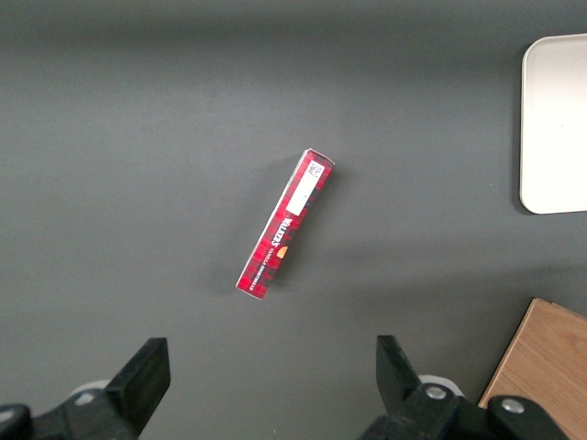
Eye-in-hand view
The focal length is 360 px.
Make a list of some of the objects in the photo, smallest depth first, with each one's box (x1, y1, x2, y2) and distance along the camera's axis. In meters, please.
red plaid shortbread box: [236, 149, 334, 299], 0.468 m
white plastic tray: [520, 34, 587, 214], 0.557 m

